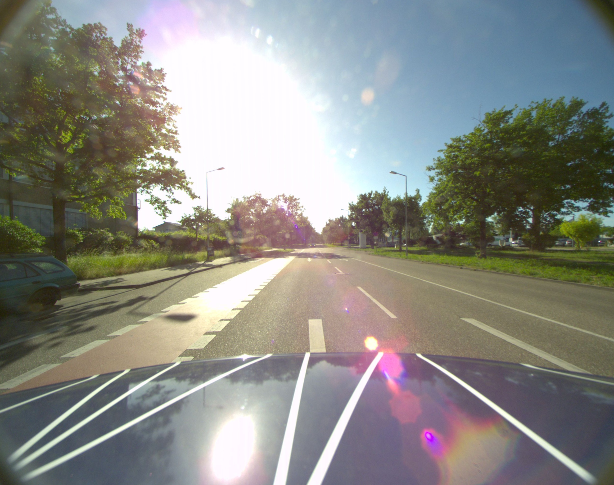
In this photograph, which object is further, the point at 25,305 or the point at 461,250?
the point at 461,250

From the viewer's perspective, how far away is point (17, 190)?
14937 mm

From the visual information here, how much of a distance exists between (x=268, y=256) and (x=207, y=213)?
9413 millimetres

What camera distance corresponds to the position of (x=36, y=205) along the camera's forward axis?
52.3 ft

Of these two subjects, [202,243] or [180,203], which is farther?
[202,243]

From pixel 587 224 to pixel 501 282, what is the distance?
27489 mm

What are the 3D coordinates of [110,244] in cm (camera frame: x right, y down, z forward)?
(-2008, 0, 2184)

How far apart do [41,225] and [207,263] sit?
40.9 feet

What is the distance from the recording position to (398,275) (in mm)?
10908

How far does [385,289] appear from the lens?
7582mm

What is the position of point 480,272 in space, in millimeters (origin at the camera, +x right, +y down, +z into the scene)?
(9564, 1547, 11980)

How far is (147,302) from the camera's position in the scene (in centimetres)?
677

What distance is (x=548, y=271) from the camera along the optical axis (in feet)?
32.5

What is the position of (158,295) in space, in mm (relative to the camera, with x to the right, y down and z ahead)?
(-5306, 1787, 7645)

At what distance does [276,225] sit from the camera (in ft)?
122

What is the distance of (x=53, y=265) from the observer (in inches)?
234

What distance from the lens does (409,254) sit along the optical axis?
79.2ft

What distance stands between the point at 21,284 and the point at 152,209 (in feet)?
38.1

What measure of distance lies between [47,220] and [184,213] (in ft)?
30.9

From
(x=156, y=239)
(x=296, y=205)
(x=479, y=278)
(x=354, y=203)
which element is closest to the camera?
(x=479, y=278)

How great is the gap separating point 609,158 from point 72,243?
38.0 metres

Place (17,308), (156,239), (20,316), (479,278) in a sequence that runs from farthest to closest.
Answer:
(156,239) → (479,278) → (20,316) → (17,308)

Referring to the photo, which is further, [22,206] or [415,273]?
[22,206]
